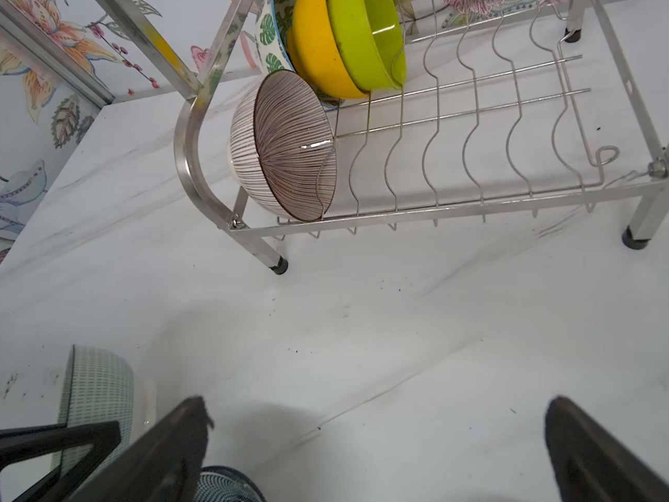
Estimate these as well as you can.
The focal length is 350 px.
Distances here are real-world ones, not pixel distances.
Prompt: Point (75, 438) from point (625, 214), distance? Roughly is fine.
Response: approx 16 inches

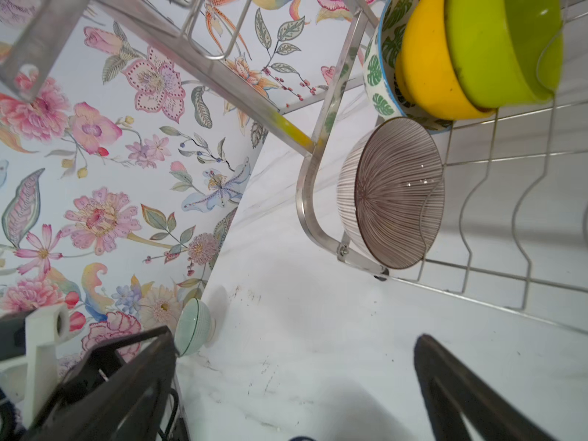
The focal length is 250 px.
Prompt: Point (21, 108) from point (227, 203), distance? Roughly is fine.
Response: approx 19 inches

